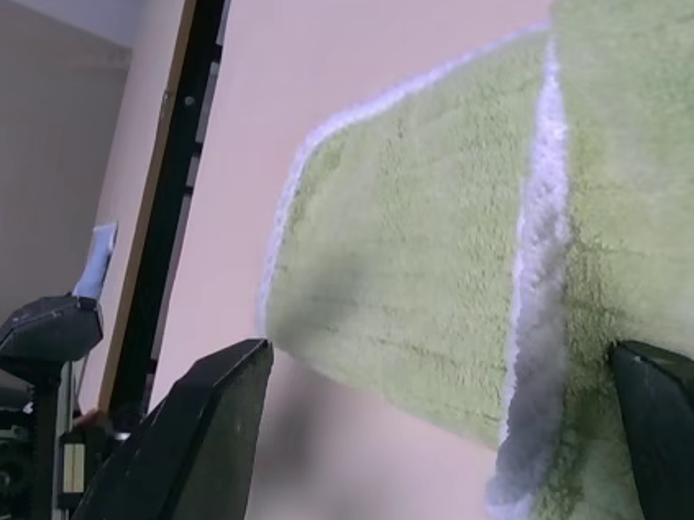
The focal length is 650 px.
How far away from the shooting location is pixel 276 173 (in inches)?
17.33

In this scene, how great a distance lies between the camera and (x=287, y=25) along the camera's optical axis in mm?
515

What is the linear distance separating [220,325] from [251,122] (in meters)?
0.173

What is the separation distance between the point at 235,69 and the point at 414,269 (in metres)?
0.492

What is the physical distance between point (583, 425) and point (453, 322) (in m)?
0.083

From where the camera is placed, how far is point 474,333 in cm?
19.4

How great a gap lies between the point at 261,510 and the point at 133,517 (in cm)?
27.3

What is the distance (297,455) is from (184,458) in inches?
9.11

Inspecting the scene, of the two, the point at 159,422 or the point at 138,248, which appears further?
the point at 138,248

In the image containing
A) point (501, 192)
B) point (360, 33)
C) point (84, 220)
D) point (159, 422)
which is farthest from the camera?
point (84, 220)

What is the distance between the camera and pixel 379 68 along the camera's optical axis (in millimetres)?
327

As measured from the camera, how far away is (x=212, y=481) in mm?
91

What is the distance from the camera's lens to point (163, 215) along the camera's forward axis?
1.009 metres

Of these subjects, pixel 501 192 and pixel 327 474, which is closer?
pixel 501 192

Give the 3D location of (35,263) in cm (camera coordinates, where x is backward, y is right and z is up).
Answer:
(-162.7, -76.7, -1.1)

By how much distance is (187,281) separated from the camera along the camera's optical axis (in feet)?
2.031

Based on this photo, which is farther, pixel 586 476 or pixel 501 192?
pixel 501 192

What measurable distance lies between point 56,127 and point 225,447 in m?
1.780

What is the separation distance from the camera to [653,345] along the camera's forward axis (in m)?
0.119

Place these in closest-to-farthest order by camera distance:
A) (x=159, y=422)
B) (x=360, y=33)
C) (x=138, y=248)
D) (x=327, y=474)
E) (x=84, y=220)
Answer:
1. (x=159, y=422)
2. (x=327, y=474)
3. (x=360, y=33)
4. (x=138, y=248)
5. (x=84, y=220)

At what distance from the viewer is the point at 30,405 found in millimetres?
253

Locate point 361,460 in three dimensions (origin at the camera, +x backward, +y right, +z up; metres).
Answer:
(-0.250, 0.006, -0.079)

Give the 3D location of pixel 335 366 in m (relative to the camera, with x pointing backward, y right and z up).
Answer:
(-0.283, -0.005, -0.047)
